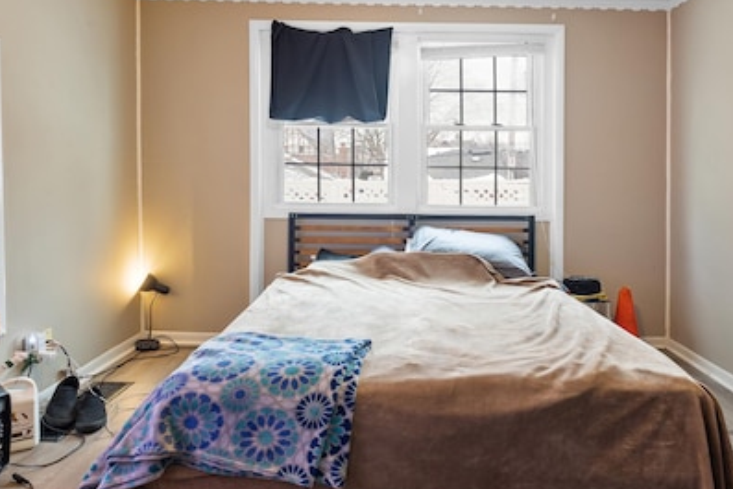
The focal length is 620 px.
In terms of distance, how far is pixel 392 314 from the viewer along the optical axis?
2.79m

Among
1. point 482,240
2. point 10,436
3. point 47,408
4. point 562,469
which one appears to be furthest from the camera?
point 482,240

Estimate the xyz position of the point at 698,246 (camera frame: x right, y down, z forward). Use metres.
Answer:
(2.11, 0.01, 3.82)

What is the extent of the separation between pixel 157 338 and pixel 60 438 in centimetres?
154

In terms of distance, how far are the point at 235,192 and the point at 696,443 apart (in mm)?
3389

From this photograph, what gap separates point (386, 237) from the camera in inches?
174

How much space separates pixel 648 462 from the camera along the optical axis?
176 cm

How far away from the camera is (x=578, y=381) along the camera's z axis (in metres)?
1.82

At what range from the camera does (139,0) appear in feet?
14.4

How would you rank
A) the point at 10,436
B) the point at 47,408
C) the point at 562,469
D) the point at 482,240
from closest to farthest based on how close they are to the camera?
the point at 562,469
the point at 10,436
the point at 47,408
the point at 482,240

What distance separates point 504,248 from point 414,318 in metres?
1.47

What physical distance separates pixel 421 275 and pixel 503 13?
1964mm

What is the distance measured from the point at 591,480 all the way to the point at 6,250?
8.86 ft

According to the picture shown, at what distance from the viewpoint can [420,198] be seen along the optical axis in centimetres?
450

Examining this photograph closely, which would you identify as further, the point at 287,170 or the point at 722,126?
the point at 287,170

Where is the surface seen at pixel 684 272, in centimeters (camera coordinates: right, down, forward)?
(213, 19, 403)

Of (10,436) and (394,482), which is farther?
(10,436)

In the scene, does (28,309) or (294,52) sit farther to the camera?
(294,52)

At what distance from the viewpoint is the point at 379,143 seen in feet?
14.9

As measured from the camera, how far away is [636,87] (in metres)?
4.25

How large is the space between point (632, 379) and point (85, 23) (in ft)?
11.5

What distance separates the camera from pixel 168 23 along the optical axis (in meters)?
4.38

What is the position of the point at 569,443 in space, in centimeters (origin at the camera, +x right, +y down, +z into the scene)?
(60, 59, 178)
